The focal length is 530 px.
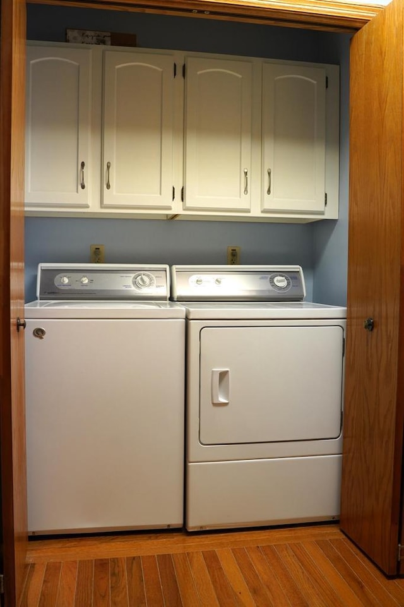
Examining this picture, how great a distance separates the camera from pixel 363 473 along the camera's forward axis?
2.15 metres

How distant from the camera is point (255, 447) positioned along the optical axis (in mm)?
2297

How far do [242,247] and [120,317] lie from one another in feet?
3.39

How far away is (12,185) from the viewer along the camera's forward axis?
1.61 meters

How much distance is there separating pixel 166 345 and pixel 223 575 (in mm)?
896

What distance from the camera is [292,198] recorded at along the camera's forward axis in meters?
2.69

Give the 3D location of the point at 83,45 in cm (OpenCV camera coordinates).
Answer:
(-55, -118, 244)

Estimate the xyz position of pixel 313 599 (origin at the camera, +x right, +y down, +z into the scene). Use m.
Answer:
(0.38, 1.01, 1.82)

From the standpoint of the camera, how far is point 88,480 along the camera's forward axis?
7.23ft

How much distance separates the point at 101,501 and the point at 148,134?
166cm

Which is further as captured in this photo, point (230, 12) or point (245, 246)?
point (245, 246)

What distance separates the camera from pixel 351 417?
7.43 feet

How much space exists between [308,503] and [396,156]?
1.50m

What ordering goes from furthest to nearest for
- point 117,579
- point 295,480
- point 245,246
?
1. point 245,246
2. point 295,480
3. point 117,579

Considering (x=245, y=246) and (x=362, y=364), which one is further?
(x=245, y=246)

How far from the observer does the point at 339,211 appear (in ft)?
9.00

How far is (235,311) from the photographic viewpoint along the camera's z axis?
225 centimetres

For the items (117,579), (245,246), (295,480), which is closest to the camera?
(117,579)

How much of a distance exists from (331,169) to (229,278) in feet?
2.49

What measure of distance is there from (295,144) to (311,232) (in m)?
0.58

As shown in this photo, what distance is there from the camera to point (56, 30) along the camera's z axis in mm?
2670

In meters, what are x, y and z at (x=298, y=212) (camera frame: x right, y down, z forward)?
(0.49, -0.46, 2.71)

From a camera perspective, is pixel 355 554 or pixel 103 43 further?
pixel 103 43
